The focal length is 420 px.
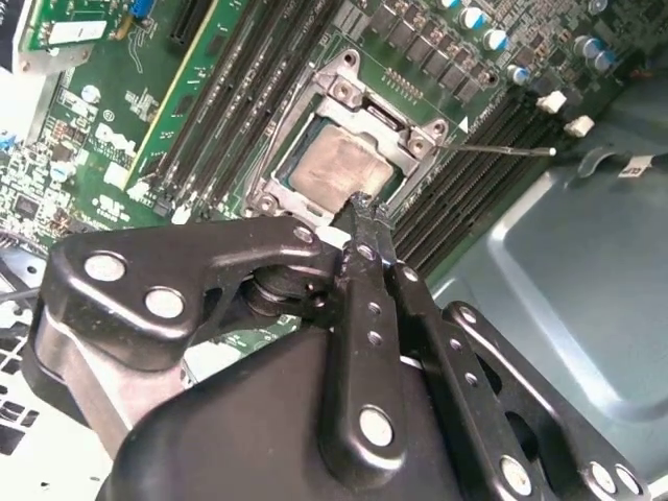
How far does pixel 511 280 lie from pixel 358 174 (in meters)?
0.094

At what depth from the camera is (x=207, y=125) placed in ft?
0.659

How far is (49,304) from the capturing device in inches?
2.61

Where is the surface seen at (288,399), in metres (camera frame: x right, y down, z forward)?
(-0.007, 0.025, 0.068)

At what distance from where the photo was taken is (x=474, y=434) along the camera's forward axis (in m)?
0.070

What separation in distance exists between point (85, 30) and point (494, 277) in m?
0.209

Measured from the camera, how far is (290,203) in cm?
21.9

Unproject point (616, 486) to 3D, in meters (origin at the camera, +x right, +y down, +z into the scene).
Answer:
(0.055, 0.046, 0.079)

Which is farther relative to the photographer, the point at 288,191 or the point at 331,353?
the point at 288,191

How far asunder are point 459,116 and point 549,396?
14.8cm

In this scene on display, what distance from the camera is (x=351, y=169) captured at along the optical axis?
210 millimetres

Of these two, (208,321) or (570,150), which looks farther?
(570,150)

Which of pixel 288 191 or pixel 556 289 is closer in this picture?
pixel 556 289

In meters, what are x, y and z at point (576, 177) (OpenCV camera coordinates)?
(0.123, -0.036, 0.206)

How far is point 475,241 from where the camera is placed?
0.242m

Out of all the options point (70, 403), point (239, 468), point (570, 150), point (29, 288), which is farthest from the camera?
point (29, 288)

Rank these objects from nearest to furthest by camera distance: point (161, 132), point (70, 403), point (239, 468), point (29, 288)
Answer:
point (239, 468) < point (70, 403) < point (161, 132) < point (29, 288)

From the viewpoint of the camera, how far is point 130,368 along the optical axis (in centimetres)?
6.6

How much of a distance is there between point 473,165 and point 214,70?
136mm

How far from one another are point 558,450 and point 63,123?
23.7cm

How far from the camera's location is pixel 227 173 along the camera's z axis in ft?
0.701

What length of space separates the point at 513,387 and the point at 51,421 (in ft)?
0.846

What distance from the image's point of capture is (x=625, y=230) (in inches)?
6.67
